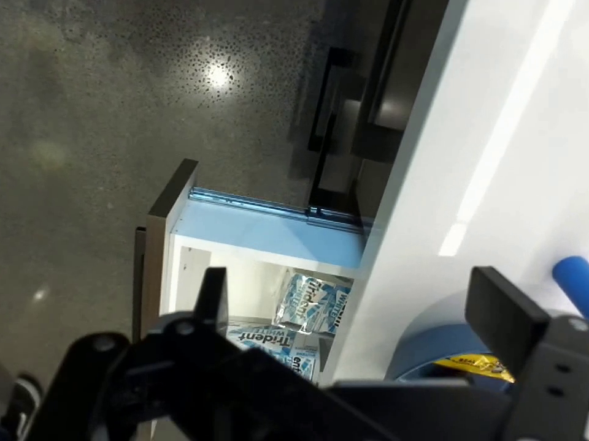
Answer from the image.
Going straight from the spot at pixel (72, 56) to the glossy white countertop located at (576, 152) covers 3.8 feet.
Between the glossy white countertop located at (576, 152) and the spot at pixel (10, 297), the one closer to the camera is the glossy white countertop located at (576, 152).
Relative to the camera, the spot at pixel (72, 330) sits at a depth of 5.3 feet.
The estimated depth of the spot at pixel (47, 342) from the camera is 5.4 feet.
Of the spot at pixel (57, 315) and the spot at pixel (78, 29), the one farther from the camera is the spot at pixel (57, 315).
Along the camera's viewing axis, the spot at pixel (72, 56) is 3.7 feet out.
